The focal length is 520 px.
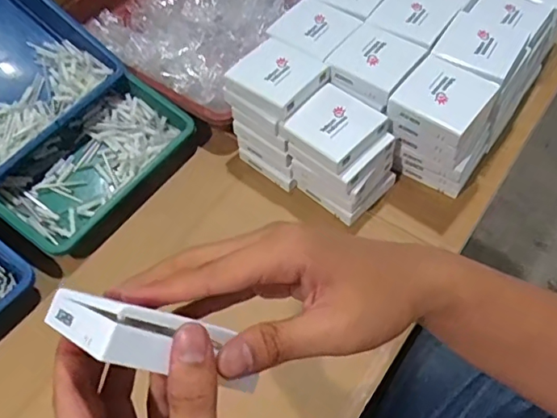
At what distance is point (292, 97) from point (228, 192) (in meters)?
0.153

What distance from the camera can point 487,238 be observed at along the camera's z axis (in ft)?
4.670

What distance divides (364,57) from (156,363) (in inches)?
17.66

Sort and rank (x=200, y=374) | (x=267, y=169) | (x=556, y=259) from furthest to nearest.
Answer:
(x=556, y=259)
(x=267, y=169)
(x=200, y=374)

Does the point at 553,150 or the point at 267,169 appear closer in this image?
the point at 267,169

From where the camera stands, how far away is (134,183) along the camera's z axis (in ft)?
2.080

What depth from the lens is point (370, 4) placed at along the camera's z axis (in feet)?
2.042

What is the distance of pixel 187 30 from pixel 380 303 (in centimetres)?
56.5

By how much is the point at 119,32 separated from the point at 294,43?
1.014 feet

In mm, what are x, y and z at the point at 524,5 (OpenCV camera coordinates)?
(308, -255, 647)

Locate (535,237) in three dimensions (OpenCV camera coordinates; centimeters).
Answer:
(71.6, 8.0, 143.9)

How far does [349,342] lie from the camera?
0.848ft

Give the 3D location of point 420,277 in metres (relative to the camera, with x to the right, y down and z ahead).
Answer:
(0.080, 0.039, 0.291)

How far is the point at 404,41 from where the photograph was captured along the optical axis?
593 millimetres

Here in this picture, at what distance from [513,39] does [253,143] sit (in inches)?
12.69

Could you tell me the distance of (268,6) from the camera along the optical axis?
732mm

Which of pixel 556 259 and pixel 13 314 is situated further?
pixel 556 259

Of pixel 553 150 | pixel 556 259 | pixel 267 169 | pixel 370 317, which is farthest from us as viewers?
pixel 553 150

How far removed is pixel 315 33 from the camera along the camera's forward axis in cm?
60.5

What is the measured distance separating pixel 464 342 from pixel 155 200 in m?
0.423

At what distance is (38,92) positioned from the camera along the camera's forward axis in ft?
2.100

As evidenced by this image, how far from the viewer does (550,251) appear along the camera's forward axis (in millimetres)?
1417

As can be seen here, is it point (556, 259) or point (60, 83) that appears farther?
point (556, 259)
